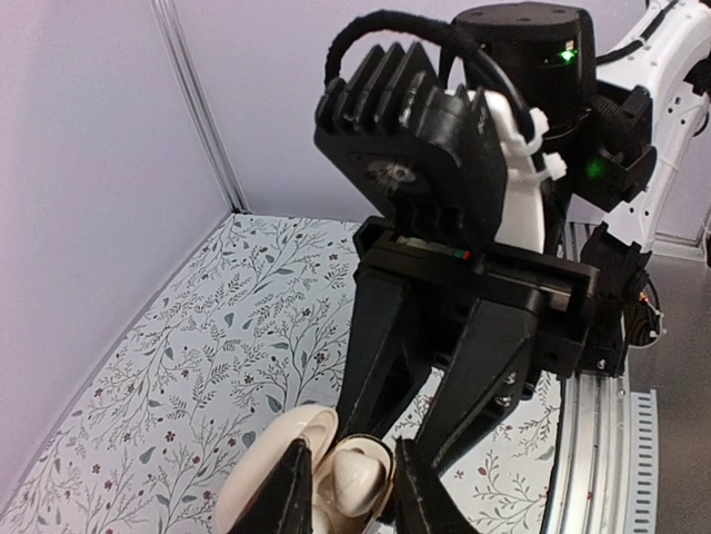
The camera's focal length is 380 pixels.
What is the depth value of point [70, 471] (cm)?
41 centimetres
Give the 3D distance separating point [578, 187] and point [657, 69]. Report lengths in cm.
13 centimetres
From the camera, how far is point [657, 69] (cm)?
18 centimetres
